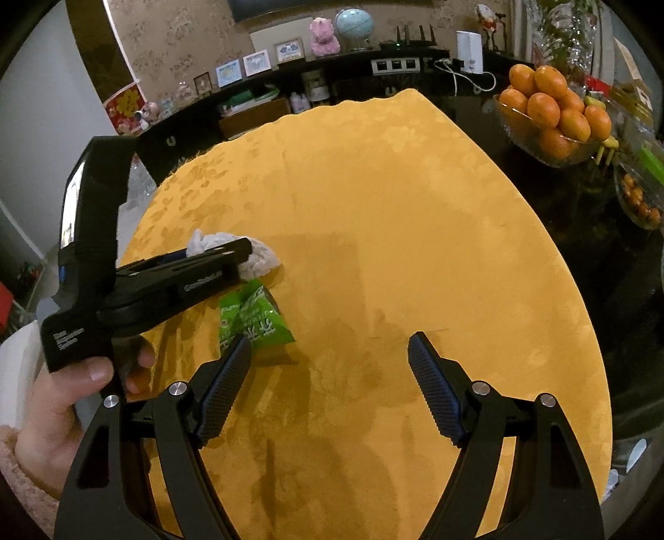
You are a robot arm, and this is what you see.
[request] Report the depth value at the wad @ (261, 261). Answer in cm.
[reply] 18.8 centimetres
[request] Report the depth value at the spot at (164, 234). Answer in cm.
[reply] 29.1 centimetres
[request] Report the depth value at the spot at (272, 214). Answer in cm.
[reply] 25.9 centimetres
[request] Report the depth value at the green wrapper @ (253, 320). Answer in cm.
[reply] 15.8 centimetres
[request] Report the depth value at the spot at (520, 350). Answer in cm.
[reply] 12.7 centimetres
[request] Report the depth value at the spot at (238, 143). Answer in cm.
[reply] 41.9 centimetres
